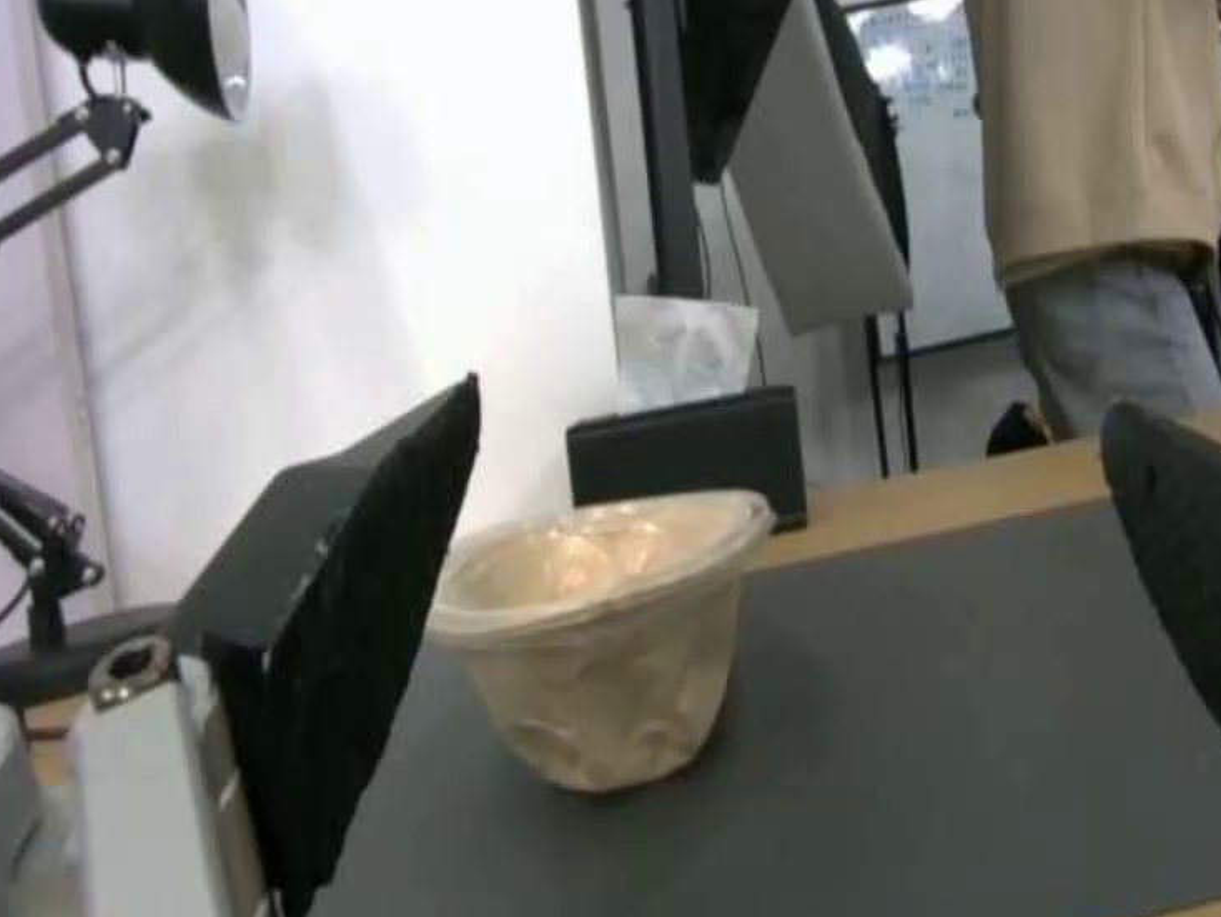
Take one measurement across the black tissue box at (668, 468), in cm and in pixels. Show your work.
Actual span: about 19.2 cm
Opposite edges: (571, 479), (801, 455)
Span in pixels = sqrt((801 - 571)^2 + (479 - 455)^2) = 231 px
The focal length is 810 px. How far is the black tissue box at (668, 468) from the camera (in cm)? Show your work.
Distance from the camera = focal length * actual span / span in pixels = 810 * 19.2 / 231 = 67.3 cm
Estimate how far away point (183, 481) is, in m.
0.836
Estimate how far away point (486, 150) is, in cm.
84.8
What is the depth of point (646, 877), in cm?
25.5
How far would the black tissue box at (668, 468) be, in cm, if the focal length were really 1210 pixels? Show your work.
Distance from the camera = focal length * actual span / span in pixels = 1210 * 19.2 / 231 = 100.6 cm
